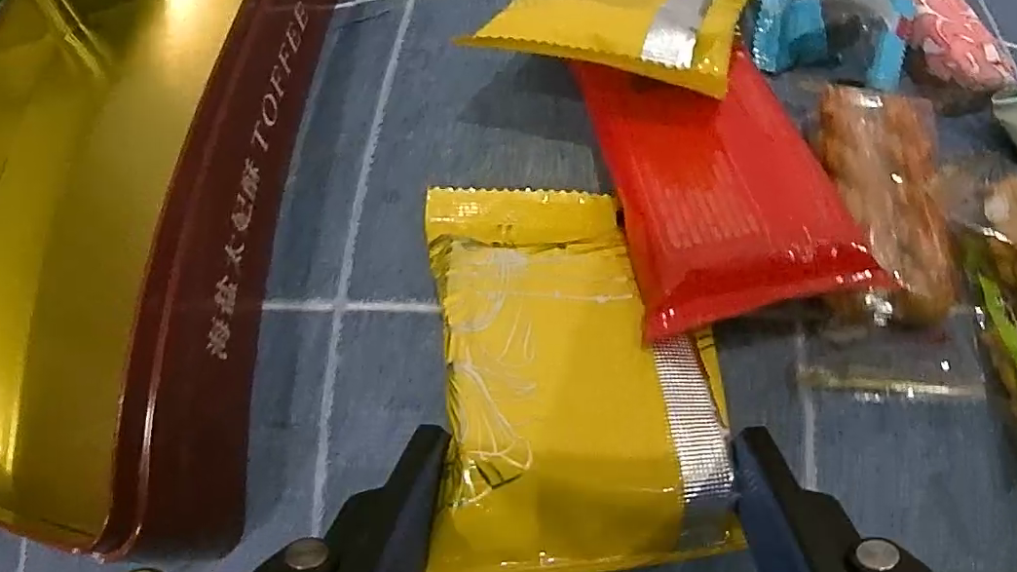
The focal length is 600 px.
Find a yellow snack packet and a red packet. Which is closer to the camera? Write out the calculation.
Yellow snack packet: at (587, 454), depth ≈ 10.7 cm
Red packet: at (734, 216), depth ≈ 13.4 cm
Compare the depths: 10.7 < 13.4
Closer to the camera: yellow snack packet
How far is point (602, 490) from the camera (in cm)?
10.4
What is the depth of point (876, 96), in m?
0.162
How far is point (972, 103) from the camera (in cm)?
18.0
